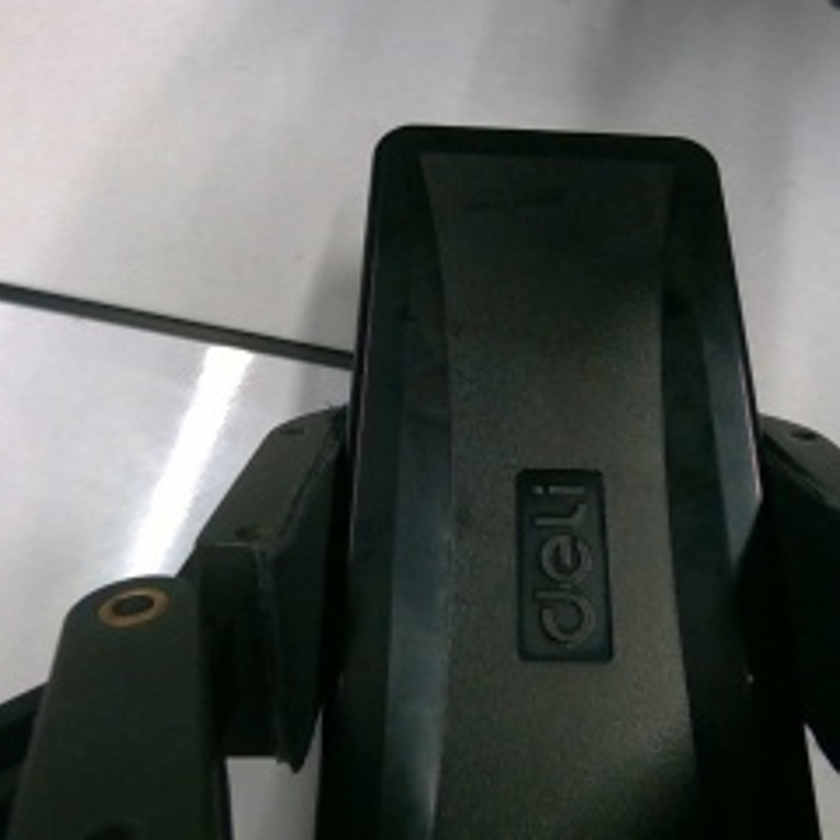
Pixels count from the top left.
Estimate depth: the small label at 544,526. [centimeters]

approximately 7.9cm

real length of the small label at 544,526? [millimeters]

approximately 19mm

